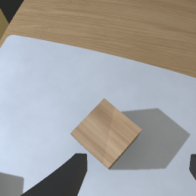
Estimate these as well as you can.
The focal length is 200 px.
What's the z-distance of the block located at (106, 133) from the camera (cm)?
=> about 19.4 cm
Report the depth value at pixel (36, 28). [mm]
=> about 316 mm
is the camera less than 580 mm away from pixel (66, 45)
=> yes
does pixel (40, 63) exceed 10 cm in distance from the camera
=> yes
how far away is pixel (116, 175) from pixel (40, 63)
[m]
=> about 0.188 m
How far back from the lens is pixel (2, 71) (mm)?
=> about 289 mm
